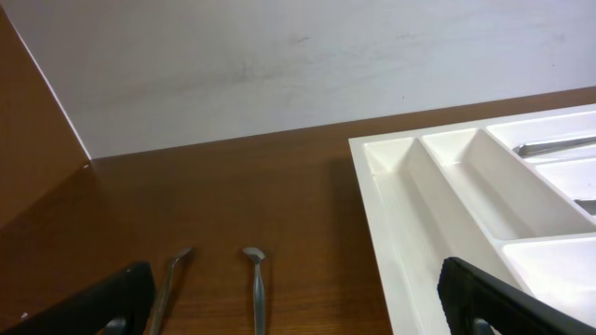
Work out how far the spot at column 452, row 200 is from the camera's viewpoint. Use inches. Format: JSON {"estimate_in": 11.8}
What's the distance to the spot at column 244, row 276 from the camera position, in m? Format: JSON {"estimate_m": 0.311}
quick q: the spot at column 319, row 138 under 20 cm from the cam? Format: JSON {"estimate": false}
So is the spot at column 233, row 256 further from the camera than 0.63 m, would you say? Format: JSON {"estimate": false}
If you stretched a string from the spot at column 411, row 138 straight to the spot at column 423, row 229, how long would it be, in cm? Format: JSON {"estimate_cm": 13.4}
